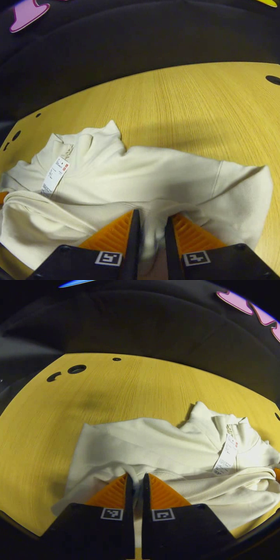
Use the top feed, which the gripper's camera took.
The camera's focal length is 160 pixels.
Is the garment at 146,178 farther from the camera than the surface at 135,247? yes
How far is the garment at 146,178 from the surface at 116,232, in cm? Estimated: 9 cm.
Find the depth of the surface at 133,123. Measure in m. It's about 0.27 m away.
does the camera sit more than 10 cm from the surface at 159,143 yes
